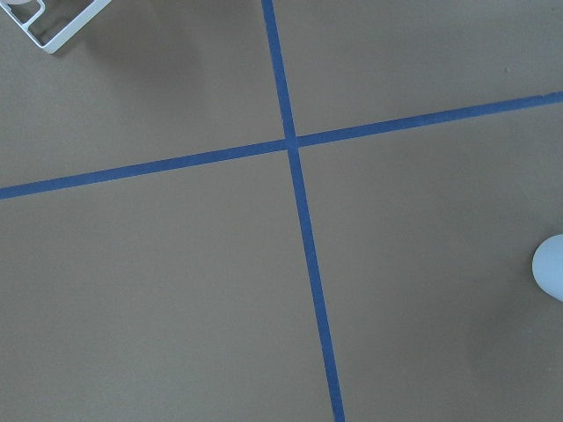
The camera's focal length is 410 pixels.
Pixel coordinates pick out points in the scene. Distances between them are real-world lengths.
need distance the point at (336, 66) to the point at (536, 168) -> 20.5 centimeters
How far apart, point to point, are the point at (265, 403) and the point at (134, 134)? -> Close to 27.4 centimeters.
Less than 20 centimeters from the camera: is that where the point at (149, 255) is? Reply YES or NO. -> NO
